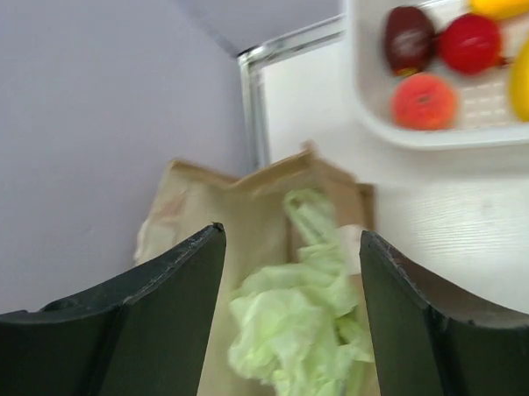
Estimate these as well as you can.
whats the distance gripper tips -> the pale green plastic bag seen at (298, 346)
9.8 inches
